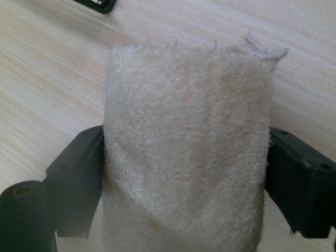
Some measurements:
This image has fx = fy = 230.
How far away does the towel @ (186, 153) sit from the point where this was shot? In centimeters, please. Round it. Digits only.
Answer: 7
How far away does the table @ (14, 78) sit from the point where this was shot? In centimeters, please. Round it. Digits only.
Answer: 17
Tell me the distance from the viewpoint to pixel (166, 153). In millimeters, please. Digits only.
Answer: 71
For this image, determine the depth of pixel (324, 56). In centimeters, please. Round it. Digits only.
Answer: 12
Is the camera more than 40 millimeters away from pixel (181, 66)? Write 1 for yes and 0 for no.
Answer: 1
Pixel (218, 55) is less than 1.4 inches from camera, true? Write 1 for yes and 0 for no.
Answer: 0
